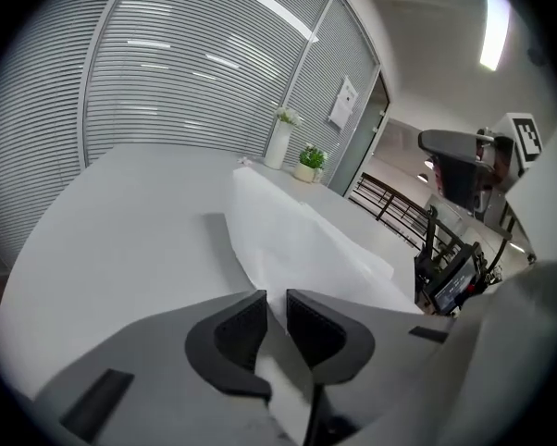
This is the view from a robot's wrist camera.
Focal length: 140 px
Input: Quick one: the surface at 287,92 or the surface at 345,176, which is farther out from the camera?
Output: It would be the surface at 345,176.
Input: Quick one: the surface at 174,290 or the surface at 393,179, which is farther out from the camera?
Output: It would be the surface at 393,179.
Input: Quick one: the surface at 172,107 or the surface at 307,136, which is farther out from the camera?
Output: It would be the surface at 307,136.
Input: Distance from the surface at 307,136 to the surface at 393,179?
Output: It comes to 432.6 cm.
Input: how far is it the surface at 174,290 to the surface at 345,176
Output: Roughly 286.4 cm.
